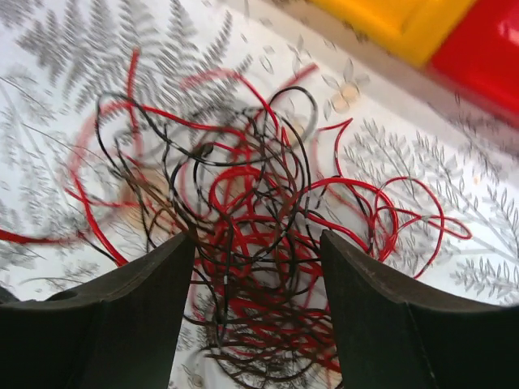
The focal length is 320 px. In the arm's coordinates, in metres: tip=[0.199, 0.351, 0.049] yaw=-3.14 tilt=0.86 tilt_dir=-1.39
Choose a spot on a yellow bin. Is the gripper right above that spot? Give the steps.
Yellow bin: at (411, 28)
Spot straight below the gripper: (269, 230)
Offset right in the picture: about 0.066 m
Offset up in the picture: about 0.090 m
Picture right, in the arm's axes = (cos(yaw), sin(yaw)) = (cos(-3.14), sin(-3.14)) = (-1.000, -0.002)
Picture up, in the arm's axes = (-sin(yaw), cos(yaw)) = (0.002, -1.000)
Move = offset right * picture right + offset up * picture up = 0.066 * (-1.000, -0.002) + 0.090 * (0.002, -1.000) = (-0.066, -0.090) m
Target = tip + move = (0.199, 0.351) + (-0.066, -0.090) = (0.133, 0.261) m
Distance to move = sqrt((-0.066)^2 + (-0.090)^2) = 0.112 m
Lined up (within 0.02 m)? 0.112 >= 0.02, so no
